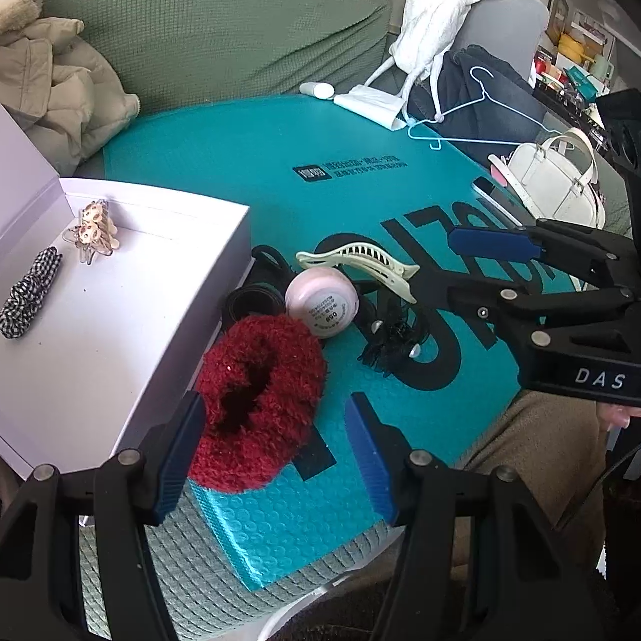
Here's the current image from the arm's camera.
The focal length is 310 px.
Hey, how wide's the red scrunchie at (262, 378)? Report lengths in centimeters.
Close to 6.2 centimeters.
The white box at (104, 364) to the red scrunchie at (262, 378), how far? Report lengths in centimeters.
Approximately 12.4 centimeters.
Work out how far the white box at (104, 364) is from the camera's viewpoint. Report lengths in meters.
Somewhere near 0.200 meters.
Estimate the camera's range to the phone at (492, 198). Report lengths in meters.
It's 0.385 meters away.
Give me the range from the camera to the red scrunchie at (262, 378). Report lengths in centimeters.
Around 16.5 centimeters.
